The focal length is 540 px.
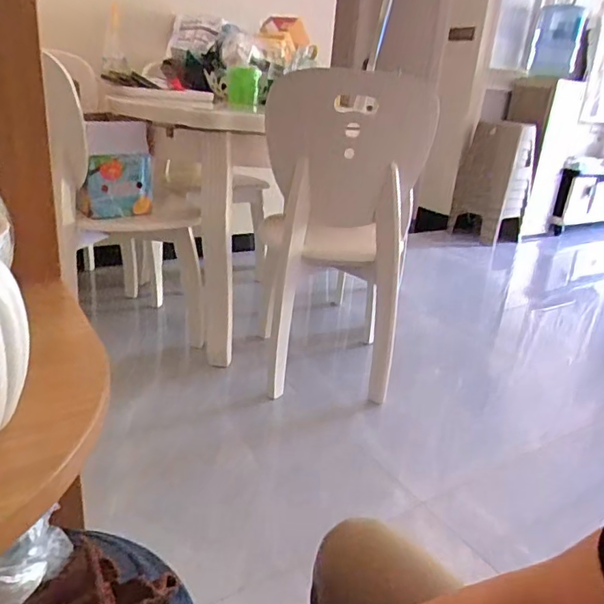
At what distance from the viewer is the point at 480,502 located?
1.24 m

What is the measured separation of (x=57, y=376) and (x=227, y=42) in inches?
72.78

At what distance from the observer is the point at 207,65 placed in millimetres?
1990

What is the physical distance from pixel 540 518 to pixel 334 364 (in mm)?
779

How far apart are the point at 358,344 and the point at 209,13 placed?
158.4cm

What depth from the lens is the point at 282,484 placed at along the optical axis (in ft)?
4.01

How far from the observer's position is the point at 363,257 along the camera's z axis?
1489 mm

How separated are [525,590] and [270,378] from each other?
4.410 feet

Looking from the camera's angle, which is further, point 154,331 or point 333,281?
point 333,281

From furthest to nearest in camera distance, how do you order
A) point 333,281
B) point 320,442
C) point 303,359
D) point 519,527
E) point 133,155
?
point 333,281
point 303,359
point 133,155
point 320,442
point 519,527

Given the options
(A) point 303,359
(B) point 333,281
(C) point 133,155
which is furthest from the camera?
(B) point 333,281

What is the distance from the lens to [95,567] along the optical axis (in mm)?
372

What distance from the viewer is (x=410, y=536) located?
1154mm

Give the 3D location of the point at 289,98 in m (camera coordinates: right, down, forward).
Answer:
(-0.032, -0.517, 1.362)

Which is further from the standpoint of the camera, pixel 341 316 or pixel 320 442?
pixel 341 316

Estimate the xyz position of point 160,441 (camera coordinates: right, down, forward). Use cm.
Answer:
(-33.2, 32.9, 126.4)

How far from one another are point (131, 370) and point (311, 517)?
685 mm

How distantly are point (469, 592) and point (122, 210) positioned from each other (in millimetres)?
1478

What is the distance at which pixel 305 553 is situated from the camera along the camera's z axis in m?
1.04

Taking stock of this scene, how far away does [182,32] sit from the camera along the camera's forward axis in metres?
2.27

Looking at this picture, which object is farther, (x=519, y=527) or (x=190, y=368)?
(x=190, y=368)

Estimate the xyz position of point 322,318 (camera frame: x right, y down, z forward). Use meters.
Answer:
(0.091, 0.073, 2.356)

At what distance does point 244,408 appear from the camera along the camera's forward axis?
4.887ft
